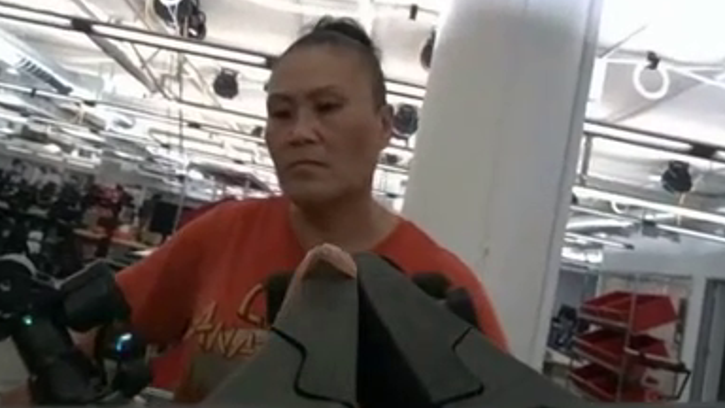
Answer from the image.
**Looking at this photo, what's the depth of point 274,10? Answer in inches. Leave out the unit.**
165.0

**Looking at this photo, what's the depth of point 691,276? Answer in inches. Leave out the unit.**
186.1

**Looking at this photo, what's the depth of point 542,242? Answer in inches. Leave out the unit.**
97.7

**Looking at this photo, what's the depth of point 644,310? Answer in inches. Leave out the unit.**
149.2

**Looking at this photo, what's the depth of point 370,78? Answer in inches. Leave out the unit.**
29.6

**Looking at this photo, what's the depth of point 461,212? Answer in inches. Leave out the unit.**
96.9

